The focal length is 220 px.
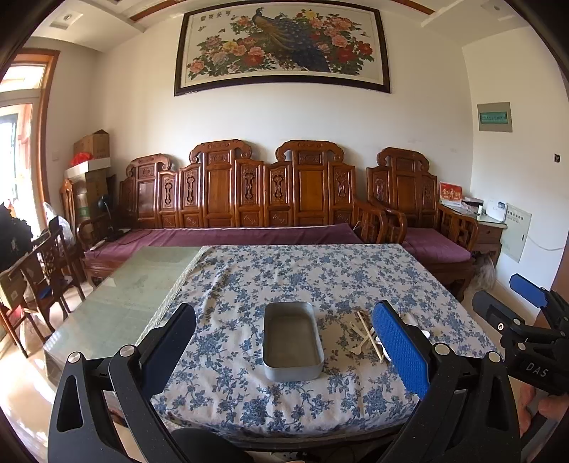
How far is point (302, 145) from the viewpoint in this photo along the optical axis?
155.1 cm

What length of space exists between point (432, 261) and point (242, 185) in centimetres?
143.5

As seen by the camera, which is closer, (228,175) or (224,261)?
(224,261)

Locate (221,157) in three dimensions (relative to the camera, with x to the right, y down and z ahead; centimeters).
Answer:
(-49.3, -66.4, 158.7)

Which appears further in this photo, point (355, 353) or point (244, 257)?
point (244, 257)

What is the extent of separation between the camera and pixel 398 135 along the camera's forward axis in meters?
1.52

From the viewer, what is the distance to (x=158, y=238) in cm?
146.0

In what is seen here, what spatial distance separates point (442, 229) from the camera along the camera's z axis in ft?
4.93

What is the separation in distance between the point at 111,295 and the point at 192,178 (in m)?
1.25

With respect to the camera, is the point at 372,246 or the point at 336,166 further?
the point at 336,166

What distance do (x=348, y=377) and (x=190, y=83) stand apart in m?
2.11

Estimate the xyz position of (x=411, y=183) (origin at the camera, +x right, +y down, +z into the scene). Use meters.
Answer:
(1.075, -0.499, 1.580)

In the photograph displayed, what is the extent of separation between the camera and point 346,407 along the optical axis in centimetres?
31.7

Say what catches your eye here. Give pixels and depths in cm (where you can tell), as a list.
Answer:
- blue-flowered tablecloth [306, 273]: 80.1 cm
- empty grey metal tray [292, 339]: 50.2 cm
- glass-topped table [121, 303]
- carved wooden sofa [248, 199]: 164.3 cm

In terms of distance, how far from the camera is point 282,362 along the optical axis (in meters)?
0.44

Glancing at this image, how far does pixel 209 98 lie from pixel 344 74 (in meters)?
1.11

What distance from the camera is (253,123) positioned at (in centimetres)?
153.3

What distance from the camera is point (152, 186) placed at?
163.5cm
